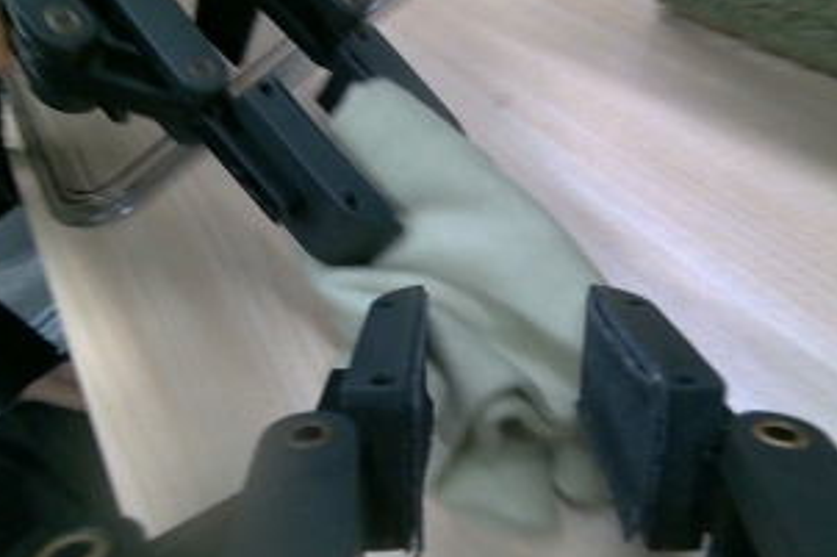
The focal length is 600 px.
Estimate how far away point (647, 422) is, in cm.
7.1
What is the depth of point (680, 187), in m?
0.142
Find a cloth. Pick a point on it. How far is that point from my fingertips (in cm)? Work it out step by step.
Where the fingertips would meet: pixel (500, 343), depth ≈ 11.2 cm
Cloth: pixel (505, 272), depth ≈ 9.6 cm
Ahead = object depth - fingertip depth = 9.6 - 11.2 = -1.6 cm
Right of the fingertips ≈ 0.0 cm
Down from the fingertips ≈ -1.2 cm
Straight-line distance = sqrt(ahead^2 + right^2 + down^2) = sqrt((-1.6)^2 + 0.0^2 + (-1.2)^2) = 2.0 cm
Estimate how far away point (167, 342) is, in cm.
17.6
